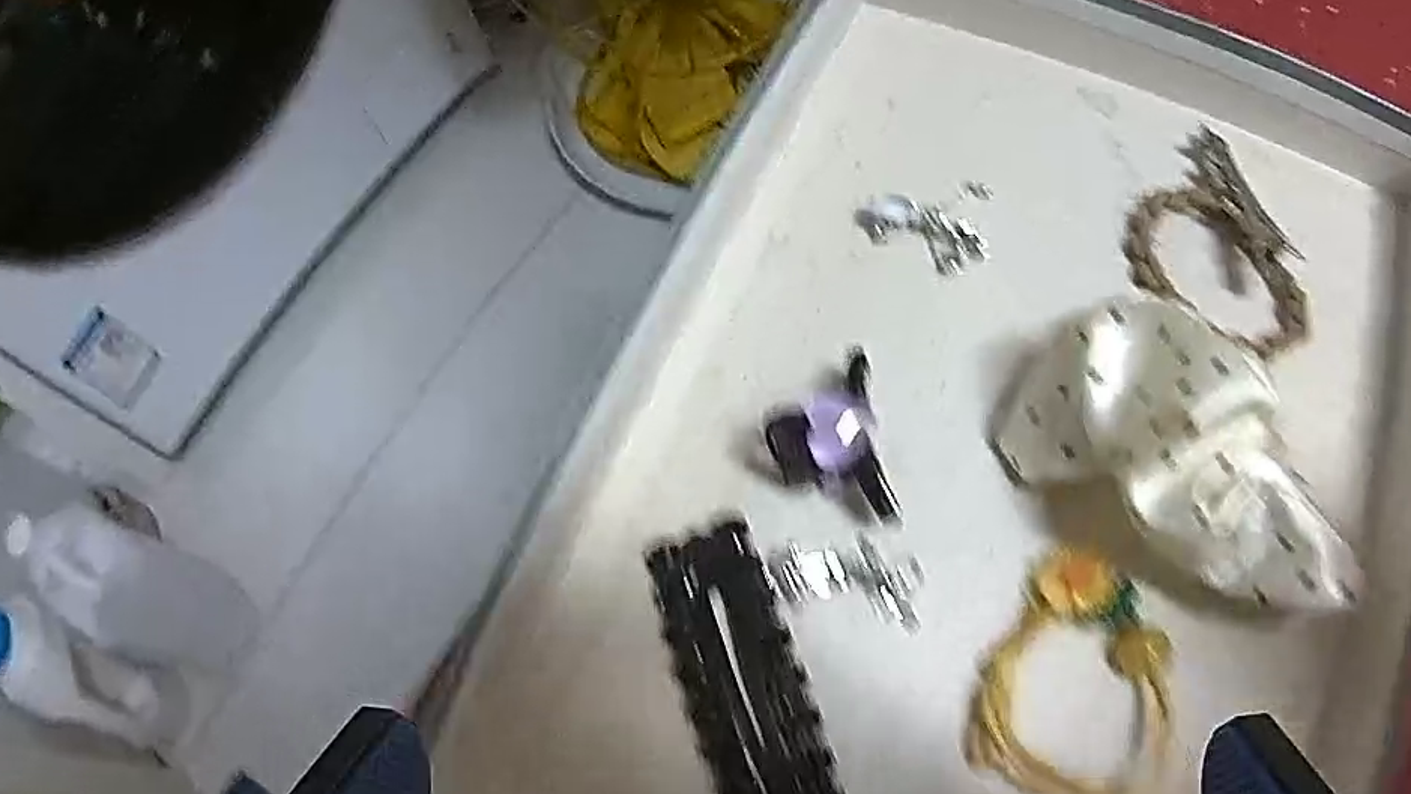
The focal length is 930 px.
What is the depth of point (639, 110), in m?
0.931
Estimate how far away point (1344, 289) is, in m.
0.251
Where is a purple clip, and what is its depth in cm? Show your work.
Pixel: (821, 444)
Edges: (771, 457), (868, 436)
Apparent size = sqrt((868 - 771)^2 + (457 - 436)^2) = 99 px
Actual size: about 2.3 cm
Depth = focal length * actual size / apparent size = 930 * 2.3 / 99 = 21.6 cm
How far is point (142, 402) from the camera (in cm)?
75.8
